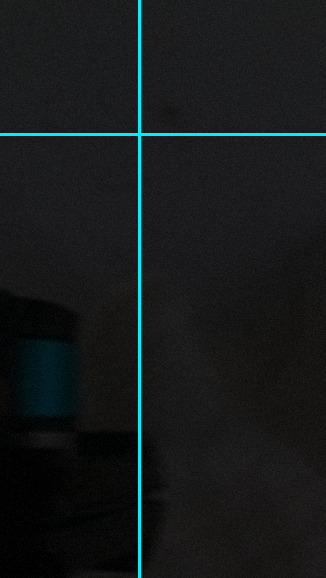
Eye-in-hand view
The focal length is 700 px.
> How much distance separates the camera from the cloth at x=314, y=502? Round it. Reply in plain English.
The estimated depth of the cloth at x=314, y=502 from the camera is 13 cm.
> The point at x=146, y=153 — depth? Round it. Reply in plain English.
Along the camera's viewing axis, the point at x=146, y=153 is 21 cm out.
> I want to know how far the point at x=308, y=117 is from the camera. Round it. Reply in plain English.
The point at x=308, y=117 lies at roughly 26 cm from the camera.
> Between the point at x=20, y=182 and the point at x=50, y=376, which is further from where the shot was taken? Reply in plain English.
Of the point at x=50, y=376 and the point at x=20, y=182, the one with the larger depth is the point at x=20, y=182.
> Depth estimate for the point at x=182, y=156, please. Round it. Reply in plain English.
Judging by eye, the point at x=182, y=156 is 22 cm from the camera.
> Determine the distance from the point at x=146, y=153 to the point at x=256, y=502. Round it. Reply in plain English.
The segment joining the point at x=146, y=153 and the point at x=256, y=502 has a length of 11 cm.
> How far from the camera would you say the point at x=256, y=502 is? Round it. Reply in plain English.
From the viewpoint of this photo, the point at x=256, y=502 is 13 cm away.
